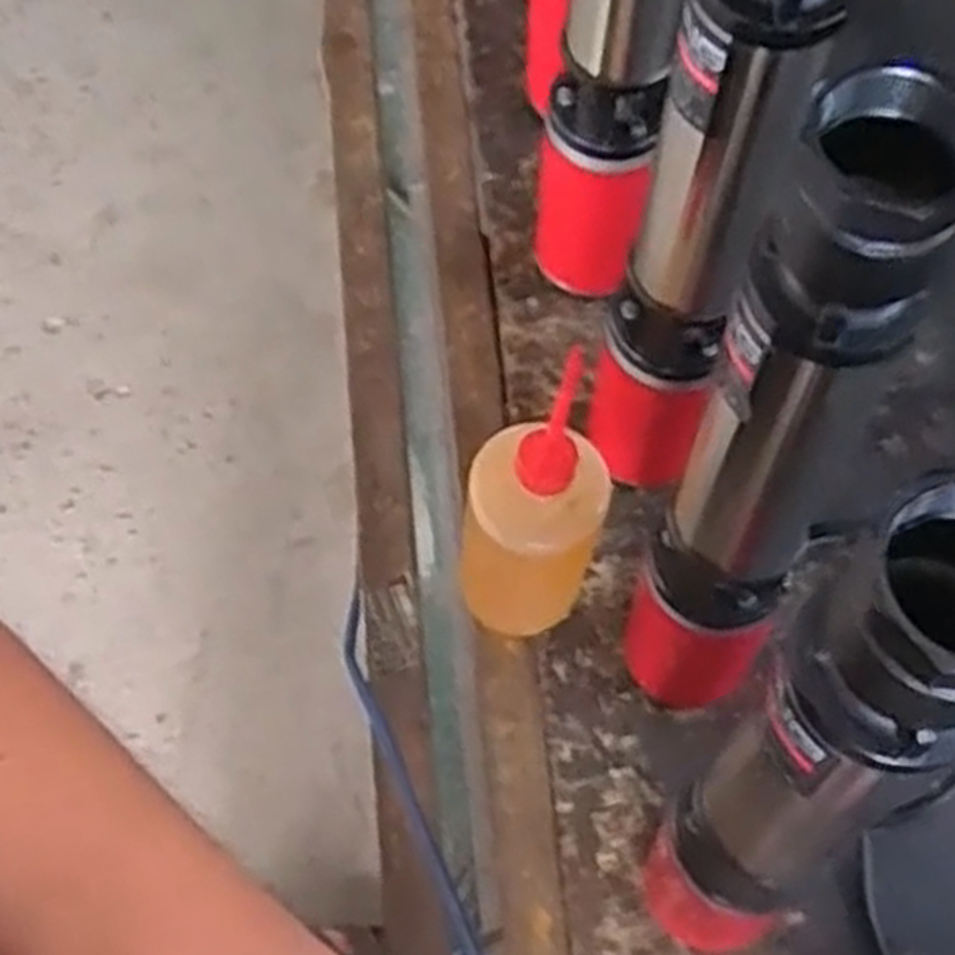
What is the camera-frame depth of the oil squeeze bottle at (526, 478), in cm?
66.6
